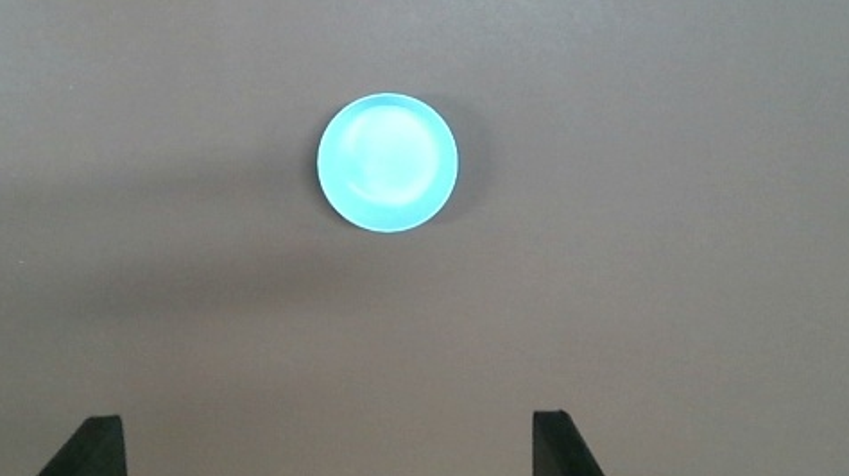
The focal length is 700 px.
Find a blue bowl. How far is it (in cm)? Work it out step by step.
Location: (389, 153)
Opposite edges: (317, 162), (457, 162)
Span in pixels = 457 - 317 = 140 px
Real span ≈ 12.3 cm
Depth = focal length * real span / span in pixels = 700 * 12.3 / 140 = 61.5 cm
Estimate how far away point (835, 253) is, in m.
0.64
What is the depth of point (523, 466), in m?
0.68
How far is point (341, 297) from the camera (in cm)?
66.1
